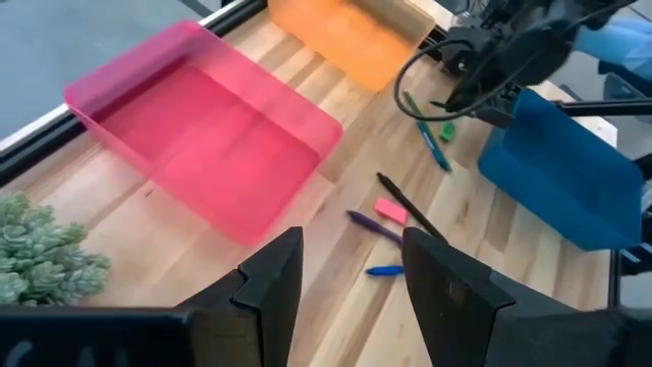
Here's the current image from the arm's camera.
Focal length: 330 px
**Question:** If the pink eraser slid a bit rightward in the camera's view, would the room between it and the gripper become larger or smaller?
**Answer:** Larger.

**Question:** During a left-to-right gripper sweep in the camera's view, is the pink eraser reached after or before the gripper's present spot?
**Answer:** After.

